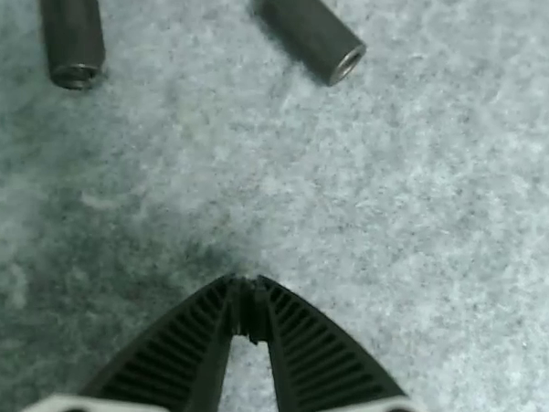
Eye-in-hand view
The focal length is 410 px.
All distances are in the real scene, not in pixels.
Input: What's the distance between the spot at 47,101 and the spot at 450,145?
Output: approximately 5in
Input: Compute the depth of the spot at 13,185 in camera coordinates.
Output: approximately 5in
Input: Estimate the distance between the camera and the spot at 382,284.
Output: approximately 5in
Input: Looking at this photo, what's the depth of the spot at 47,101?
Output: approximately 5in
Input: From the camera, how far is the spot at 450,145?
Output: approximately 5in
